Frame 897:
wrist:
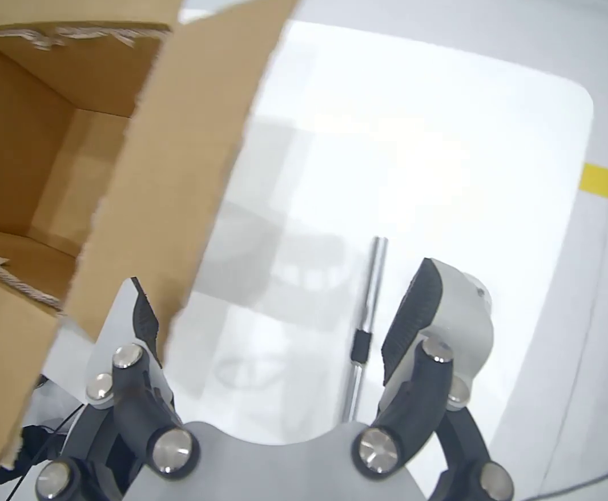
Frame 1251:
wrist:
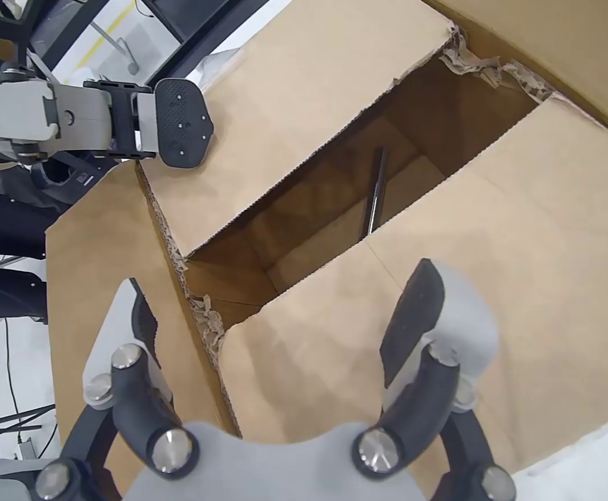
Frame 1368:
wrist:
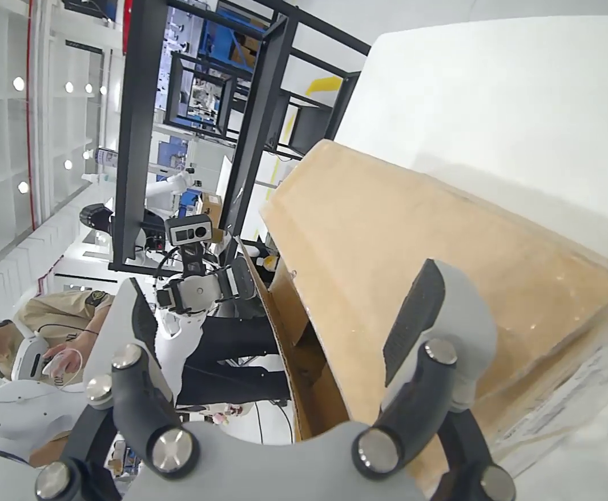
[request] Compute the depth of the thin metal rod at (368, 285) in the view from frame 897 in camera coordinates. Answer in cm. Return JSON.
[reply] {"estimate_cm": 30.9}
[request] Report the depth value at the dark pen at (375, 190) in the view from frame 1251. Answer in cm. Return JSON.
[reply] {"estimate_cm": 30.0}
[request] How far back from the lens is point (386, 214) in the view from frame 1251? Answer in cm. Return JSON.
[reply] {"estimate_cm": 29.9}
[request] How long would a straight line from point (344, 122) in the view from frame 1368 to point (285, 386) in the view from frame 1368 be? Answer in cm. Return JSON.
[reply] {"estimate_cm": 92.3}
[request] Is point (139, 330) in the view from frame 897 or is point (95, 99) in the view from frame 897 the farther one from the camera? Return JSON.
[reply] {"estimate": "point (95, 99) in the view from frame 897"}
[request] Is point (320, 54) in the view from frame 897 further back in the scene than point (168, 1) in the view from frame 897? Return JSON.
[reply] {"estimate": true}
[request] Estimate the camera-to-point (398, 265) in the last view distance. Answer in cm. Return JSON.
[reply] {"estimate_cm": 17.7}
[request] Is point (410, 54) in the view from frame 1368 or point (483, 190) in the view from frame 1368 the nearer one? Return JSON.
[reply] {"estimate": "point (483, 190) in the view from frame 1368"}
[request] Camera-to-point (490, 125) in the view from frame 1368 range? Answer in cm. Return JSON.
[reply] {"estimate_cm": 31.8}
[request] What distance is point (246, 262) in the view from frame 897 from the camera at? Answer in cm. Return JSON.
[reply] {"estimate_cm": 33.2}
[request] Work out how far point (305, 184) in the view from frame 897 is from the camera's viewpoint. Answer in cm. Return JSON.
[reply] {"estimate_cm": 33.4}
